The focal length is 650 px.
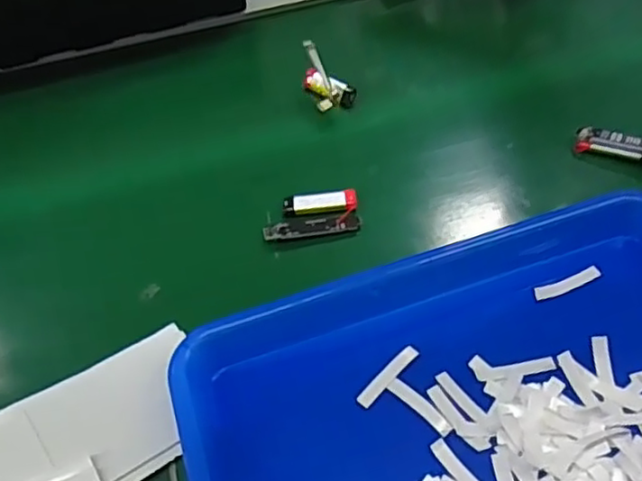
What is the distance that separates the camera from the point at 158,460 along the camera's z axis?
353 millimetres

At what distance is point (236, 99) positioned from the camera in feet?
2.50

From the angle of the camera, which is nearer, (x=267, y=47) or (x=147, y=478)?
(x=147, y=478)

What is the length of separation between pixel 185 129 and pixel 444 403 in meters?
0.52

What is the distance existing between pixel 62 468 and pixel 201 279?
48.4 cm

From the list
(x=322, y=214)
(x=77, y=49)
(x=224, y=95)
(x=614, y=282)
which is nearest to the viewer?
(x=614, y=282)

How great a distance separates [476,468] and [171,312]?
55.9 cm

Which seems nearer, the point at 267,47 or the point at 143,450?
the point at 143,450

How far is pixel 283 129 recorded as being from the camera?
76.9 centimetres

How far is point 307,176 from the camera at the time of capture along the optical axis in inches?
30.87

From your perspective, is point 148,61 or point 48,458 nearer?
point 48,458

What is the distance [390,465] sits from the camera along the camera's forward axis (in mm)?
343

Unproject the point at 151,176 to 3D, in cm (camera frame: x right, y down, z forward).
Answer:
(-20.6, -7.8, 78.8)

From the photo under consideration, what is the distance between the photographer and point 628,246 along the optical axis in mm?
407

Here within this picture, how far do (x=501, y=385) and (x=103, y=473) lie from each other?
0.22m

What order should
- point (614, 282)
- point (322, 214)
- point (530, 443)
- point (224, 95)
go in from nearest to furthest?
point (530, 443) < point (614, 282) < point (322, 214) < point (224, 95)

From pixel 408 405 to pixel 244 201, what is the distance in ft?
1.59

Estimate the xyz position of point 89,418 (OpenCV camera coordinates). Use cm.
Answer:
(-12.8, 9.9, 36.1)

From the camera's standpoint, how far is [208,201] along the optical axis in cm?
80.3

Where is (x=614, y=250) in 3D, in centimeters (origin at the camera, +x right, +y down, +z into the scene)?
(18.7, 0.7, 40.7)

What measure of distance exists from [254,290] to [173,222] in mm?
131

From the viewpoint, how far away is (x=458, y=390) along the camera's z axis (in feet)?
1.20

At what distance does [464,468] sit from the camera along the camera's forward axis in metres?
0.33
